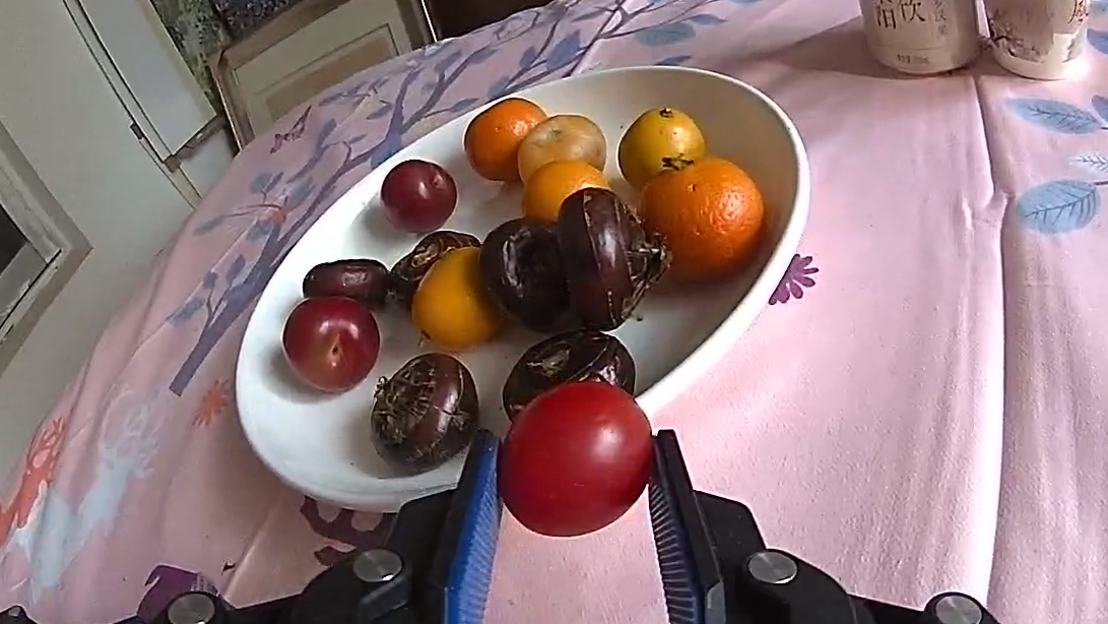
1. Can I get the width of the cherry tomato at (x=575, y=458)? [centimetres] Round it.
3
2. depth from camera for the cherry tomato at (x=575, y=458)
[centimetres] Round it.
11
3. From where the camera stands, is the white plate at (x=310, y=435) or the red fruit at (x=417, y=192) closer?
white plate
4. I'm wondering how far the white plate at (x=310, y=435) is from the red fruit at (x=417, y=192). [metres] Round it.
0.13
